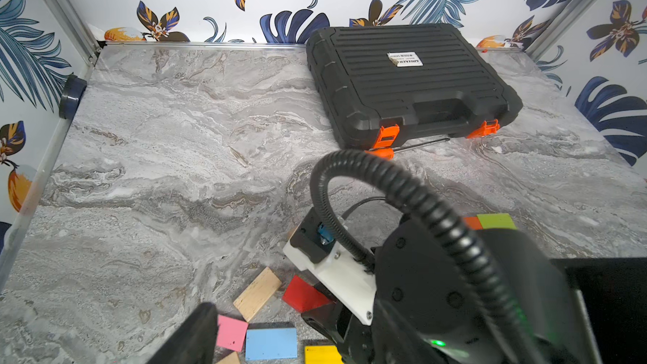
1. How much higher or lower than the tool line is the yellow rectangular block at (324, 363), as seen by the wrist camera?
The yellow rectangular block at (324, 363) is 0.221 m down.
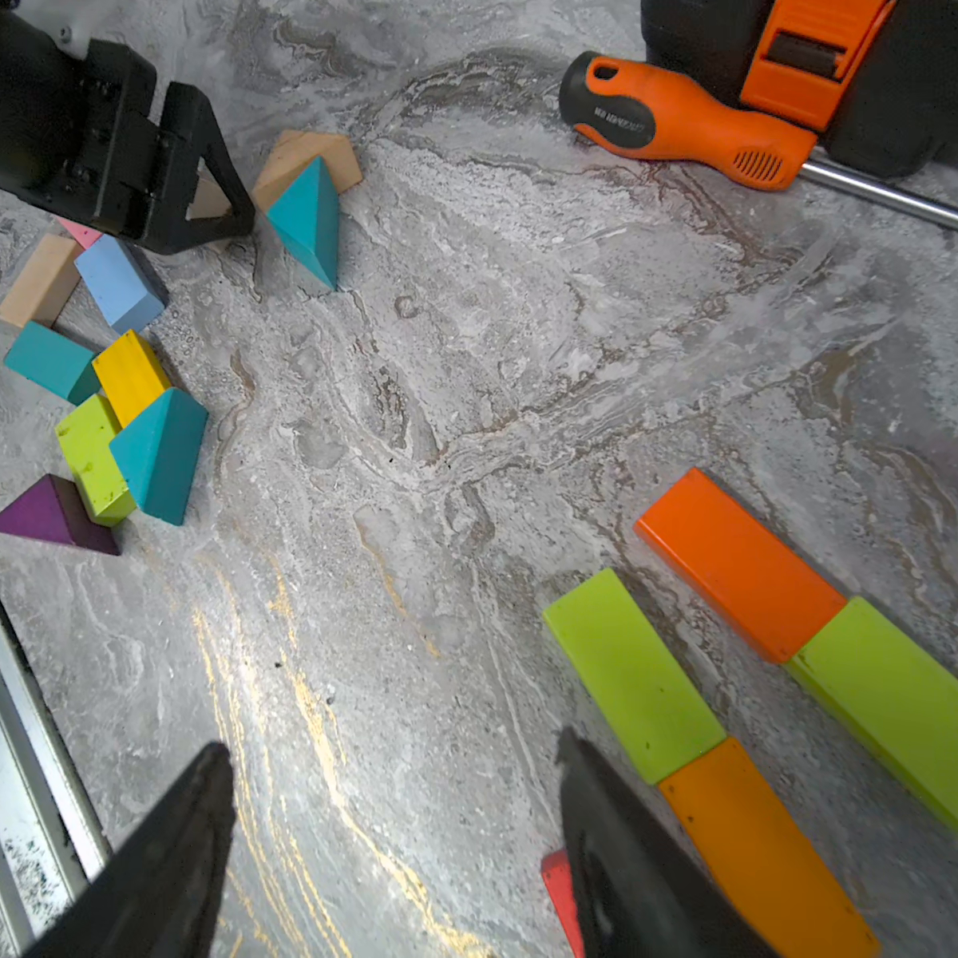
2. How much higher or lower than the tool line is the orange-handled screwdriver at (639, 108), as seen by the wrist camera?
The orange-handled screwdriver at (639, 108) is 0.115 m up.
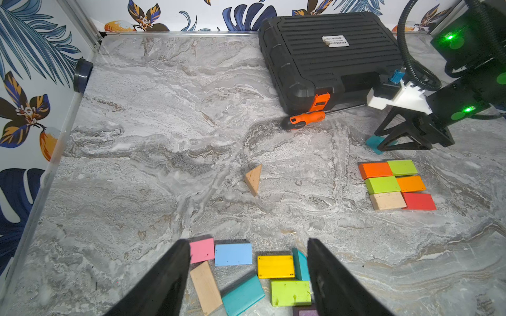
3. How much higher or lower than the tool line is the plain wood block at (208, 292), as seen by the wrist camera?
The plain wood block at (208, 292) is 0.213 m down.
